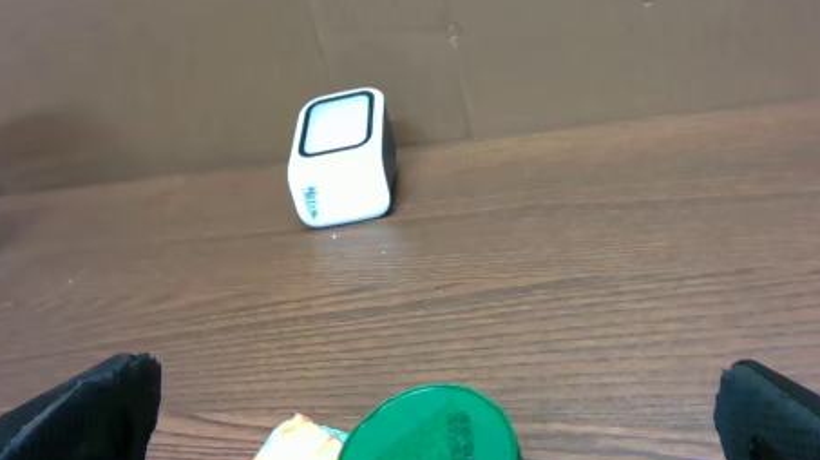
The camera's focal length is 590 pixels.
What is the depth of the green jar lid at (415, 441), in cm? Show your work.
Real size: about 6.2 cm
Edges: (346, 441), (516, 441)
Size in the image = 516 - 346 = 170 px
Depth = focal length * real size / size in the image = 590 * 6.2 / 170 = 21.5 cm
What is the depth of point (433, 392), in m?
0.225
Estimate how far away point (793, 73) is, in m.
0.543
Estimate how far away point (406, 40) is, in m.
0.621
